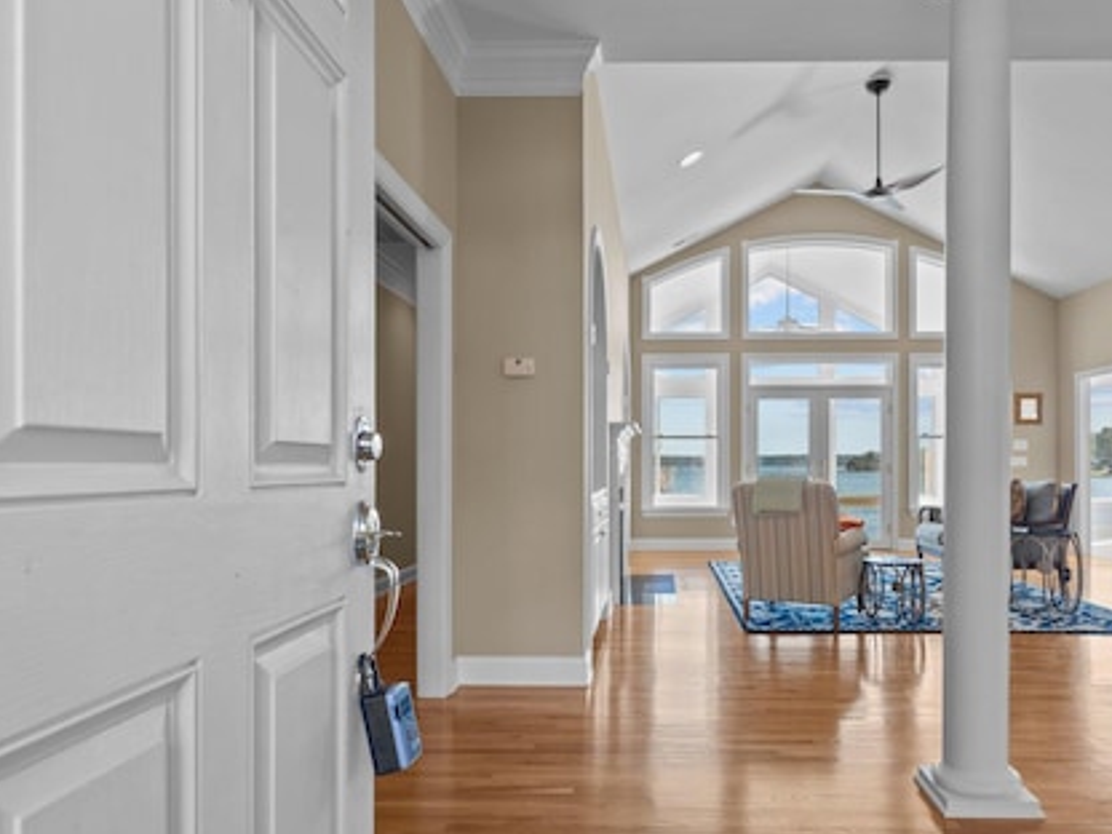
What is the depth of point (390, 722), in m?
1.183
